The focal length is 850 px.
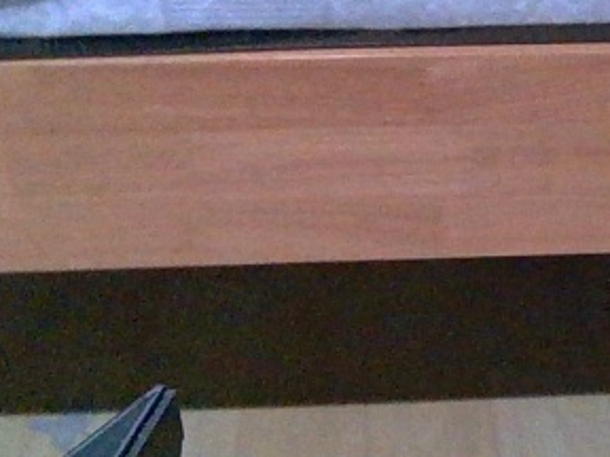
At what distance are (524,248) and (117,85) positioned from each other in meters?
0.31

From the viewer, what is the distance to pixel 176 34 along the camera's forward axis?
600 millimetres

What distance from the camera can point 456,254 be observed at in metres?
0.64

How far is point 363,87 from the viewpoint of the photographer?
22.90 inches

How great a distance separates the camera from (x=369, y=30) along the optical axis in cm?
59.0

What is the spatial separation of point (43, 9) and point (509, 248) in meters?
0.37

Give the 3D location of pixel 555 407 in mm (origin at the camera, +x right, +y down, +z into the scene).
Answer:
(269, 193, 877)

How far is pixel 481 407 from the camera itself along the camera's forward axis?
893mm

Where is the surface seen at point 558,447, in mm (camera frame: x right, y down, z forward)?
(256, 223, 826)

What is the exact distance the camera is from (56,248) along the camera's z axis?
66.1 centimetres

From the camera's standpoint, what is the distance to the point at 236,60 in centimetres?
57.8

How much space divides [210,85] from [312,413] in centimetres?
45.3

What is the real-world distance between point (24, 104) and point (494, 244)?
1.131 ft

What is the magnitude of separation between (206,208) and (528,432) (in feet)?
1.42

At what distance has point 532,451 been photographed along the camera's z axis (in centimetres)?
82.6

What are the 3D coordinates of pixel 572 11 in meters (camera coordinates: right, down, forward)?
(0.189, -0.155, 0.577)

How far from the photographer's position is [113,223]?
25.47 inches
